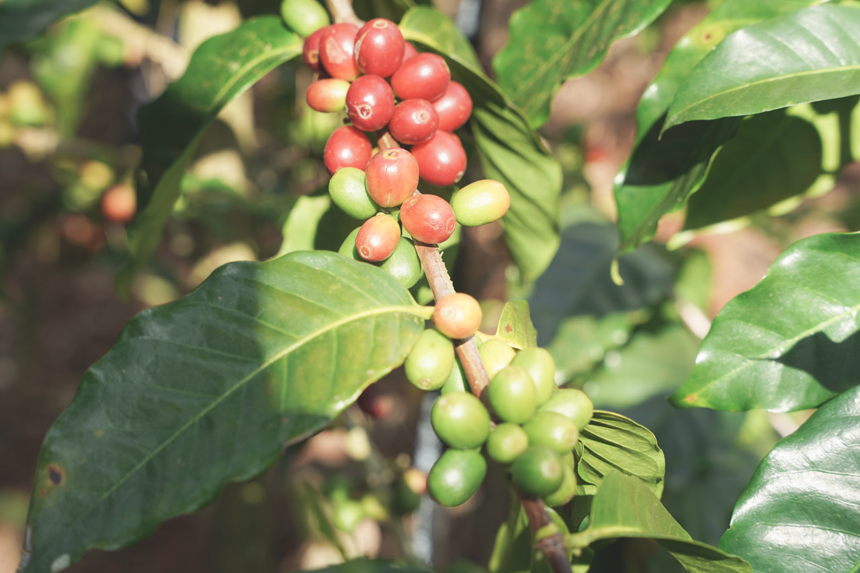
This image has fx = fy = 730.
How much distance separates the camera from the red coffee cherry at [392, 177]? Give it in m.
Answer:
0.183 meters
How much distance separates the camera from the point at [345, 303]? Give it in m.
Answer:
0.181 meters
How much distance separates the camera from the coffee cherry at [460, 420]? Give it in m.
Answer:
0.165 meters
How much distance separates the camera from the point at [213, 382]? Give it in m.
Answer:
0.168 meters
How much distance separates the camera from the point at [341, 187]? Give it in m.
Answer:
0.191 meters
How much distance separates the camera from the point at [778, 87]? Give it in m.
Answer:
0.196 meters
